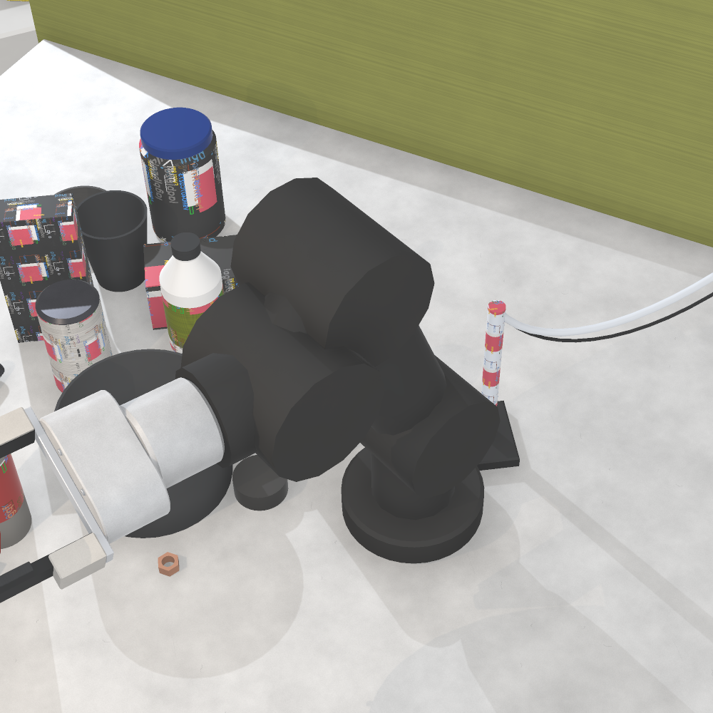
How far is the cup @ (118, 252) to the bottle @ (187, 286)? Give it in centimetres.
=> about 15 cm
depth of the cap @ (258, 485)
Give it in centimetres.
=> about 134 cm
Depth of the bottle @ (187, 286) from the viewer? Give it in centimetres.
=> about 139 cm
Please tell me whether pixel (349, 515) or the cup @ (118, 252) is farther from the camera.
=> the cup @ (118, 252)
